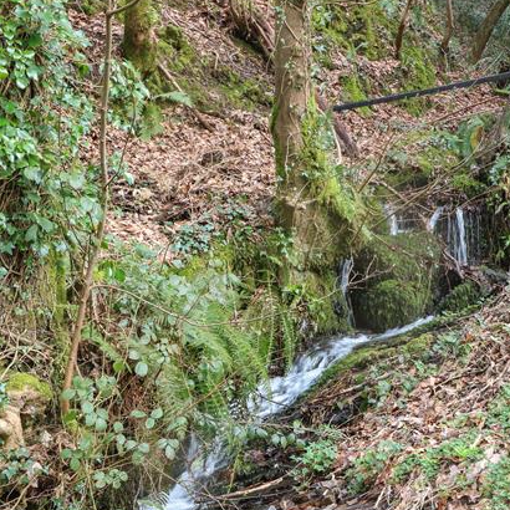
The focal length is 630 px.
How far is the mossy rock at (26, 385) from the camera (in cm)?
470.3
